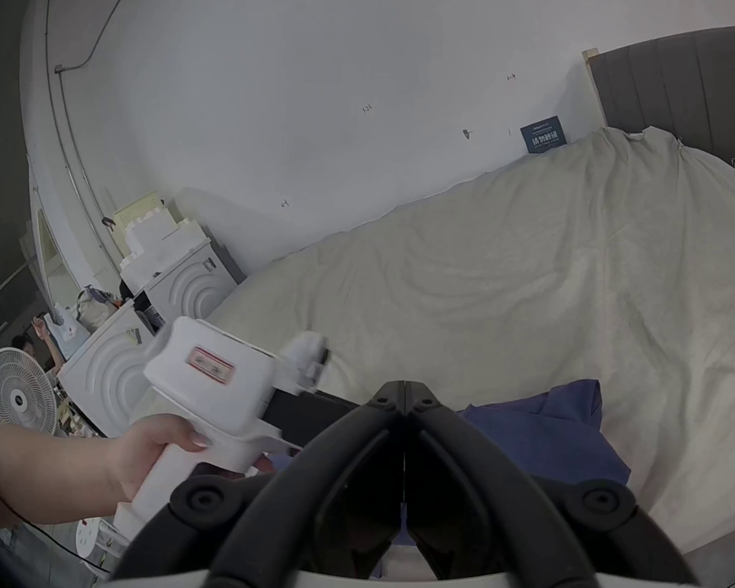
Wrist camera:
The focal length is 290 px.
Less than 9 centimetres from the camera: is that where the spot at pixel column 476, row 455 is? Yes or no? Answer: yes
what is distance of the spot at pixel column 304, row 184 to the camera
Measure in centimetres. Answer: 135.2 centimetres
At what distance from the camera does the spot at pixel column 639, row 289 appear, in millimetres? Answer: 252 millimetres
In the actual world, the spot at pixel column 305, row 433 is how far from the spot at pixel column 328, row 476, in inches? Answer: 4.8 inches
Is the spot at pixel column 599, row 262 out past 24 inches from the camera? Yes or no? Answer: no
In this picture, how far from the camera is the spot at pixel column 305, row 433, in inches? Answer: 6.7 inches
